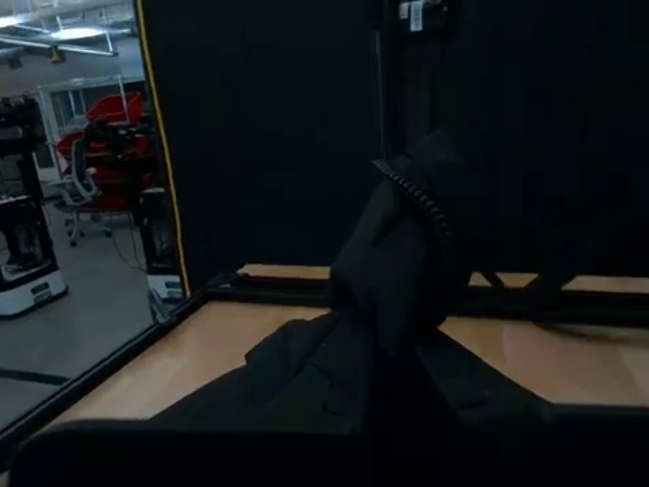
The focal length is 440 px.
Operator: Is point (403, 244) less than 0.05 meters from the camera?
Robot: No.
Operator: How far do you reckon point (215, 371) is from point (2, 232)?
Robot: It comes to 3.550 meters.
Operator: Which lies at the greater depth: point (2, 232) or point (246, 96)?
Robot: I think point (2, 232).
Operator: checking depth order, point (169, 249) or point (215, 371) nearer the camera?
Robot: Point (215, 371), it seems.
